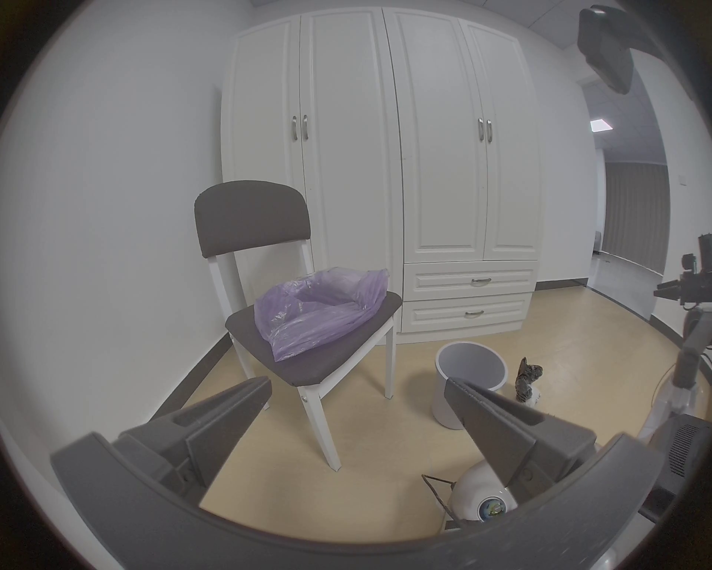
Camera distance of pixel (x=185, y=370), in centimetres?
approx. 66.9 centimetres
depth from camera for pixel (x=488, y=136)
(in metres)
approx. 0.606 metres
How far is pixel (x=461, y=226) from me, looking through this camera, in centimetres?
approx. 76.6 centimetres
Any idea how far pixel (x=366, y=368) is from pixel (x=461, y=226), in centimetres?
approx. 77.2 centimetres
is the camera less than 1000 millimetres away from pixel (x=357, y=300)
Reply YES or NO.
YES
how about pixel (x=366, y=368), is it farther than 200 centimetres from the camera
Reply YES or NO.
NO
